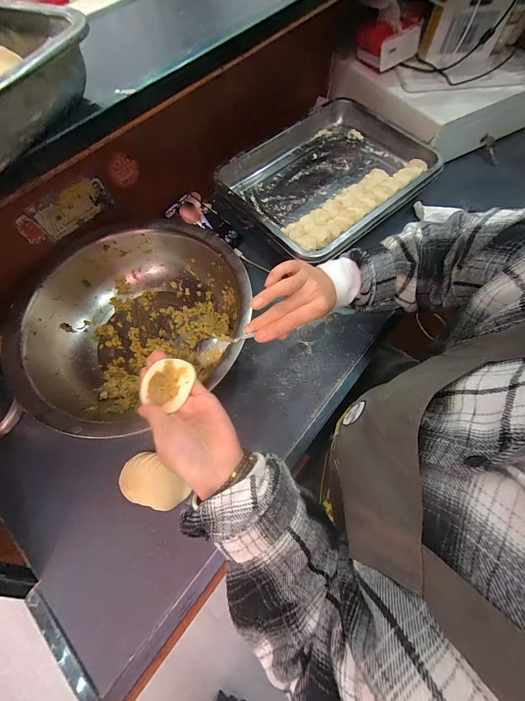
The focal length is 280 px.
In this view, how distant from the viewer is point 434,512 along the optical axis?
0.205 metres

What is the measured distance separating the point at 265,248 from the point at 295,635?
0.541m

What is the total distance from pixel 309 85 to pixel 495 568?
93.5 cm

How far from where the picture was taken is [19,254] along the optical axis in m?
0.400

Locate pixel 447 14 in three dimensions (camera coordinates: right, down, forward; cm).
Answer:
(36.5, -66.3, 54.4)

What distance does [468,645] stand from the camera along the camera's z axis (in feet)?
0.505

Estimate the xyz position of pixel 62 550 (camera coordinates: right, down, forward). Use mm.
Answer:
(-266, 263, 380)

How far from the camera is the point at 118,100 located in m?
0.252

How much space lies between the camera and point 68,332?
0.466 m

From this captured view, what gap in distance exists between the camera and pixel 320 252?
1.541ft

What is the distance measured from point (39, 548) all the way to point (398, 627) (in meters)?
0.433

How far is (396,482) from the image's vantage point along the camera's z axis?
0.749ft

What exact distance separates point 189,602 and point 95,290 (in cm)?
48.1

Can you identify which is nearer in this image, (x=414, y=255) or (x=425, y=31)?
(x=414, y=255)

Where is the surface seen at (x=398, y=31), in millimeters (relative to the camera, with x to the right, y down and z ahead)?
(281, -660, 569)

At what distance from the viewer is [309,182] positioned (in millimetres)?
585

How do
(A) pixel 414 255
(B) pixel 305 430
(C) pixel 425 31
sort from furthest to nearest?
1. (C) pixel 425 31
2. (B) pixel 305 430
3. (A) pixel 414 255

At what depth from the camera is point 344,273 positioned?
37.3 cm

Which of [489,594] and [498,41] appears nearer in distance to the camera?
[489,594]

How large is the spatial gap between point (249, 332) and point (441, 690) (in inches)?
11.05

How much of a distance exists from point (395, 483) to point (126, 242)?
0.511 meters

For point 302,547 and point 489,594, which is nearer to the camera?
point 489,594

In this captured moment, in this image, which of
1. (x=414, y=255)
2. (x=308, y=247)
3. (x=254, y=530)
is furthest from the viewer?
(x=308, y=247)
